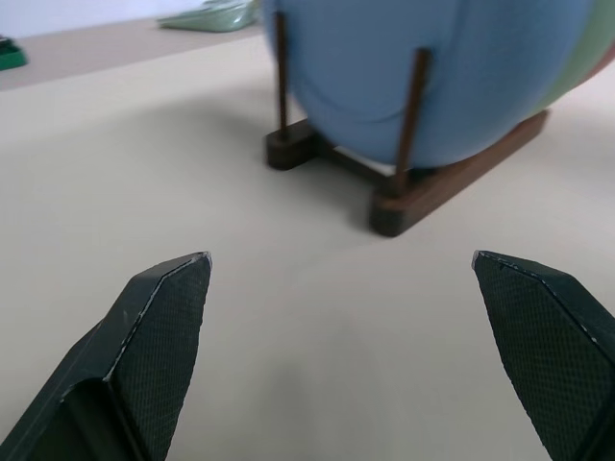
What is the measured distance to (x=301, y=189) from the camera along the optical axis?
0.23 m

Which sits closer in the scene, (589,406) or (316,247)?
(589,406)

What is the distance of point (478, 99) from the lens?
0.507ft

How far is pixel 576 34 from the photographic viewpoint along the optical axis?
0.480ft

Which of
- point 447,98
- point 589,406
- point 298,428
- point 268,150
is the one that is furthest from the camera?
point 268,150

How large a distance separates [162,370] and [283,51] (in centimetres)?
18.8

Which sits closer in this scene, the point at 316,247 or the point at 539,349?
the point at 539,349

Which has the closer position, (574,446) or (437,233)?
(574,446)

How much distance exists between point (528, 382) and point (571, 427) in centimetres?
1.3

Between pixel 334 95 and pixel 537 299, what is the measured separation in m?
0.16

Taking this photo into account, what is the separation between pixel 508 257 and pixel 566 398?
0.112ft

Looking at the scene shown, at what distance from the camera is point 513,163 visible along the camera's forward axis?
26.1cm

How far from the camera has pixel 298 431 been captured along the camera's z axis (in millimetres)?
114

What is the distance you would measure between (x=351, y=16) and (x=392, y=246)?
0.11 metres

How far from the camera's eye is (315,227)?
20.3 cm

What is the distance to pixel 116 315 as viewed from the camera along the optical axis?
0.07 m

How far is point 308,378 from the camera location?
0.13 metres

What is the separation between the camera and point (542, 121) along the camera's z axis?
11.41 inches

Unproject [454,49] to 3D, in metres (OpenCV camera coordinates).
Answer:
(0.056, -0.071, 0.145)

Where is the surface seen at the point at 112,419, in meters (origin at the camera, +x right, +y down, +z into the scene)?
(-0.030, 0.029, 0.058)

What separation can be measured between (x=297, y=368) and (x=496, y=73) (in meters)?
0.14

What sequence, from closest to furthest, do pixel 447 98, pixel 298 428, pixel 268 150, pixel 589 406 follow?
1. pixel 589 406
2. pixel 298 428
3. pixel 447 98
4. pixel 268 150

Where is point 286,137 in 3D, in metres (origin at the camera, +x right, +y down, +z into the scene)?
(-0.014, -0.061, 0.244)
